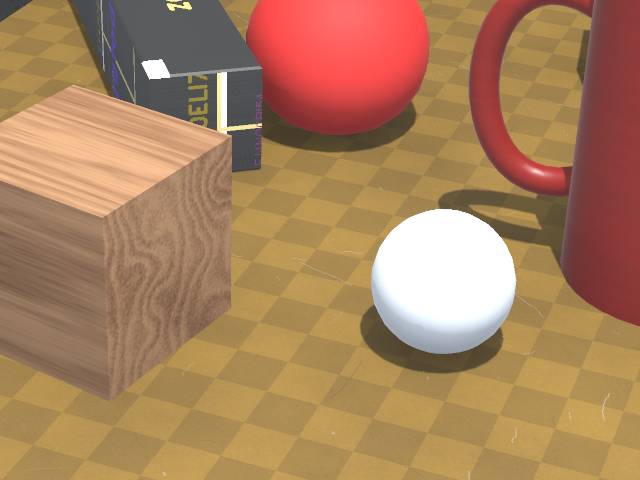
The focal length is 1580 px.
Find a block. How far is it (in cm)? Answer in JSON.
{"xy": [109, 237], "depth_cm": 42.3}
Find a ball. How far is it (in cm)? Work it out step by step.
Location: (443, 281)
Opposite edges: (371, 281), (515, 281)
Size in pixels = 515 - 371 = 144 px
Actual size ≈ 4.2 cm
Depth = focal length * actual size / size in pixels = 1580 * 4.2 / 144 = 46.1 cm
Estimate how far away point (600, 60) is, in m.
0.47
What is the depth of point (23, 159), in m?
0.44
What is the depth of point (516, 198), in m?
0.56
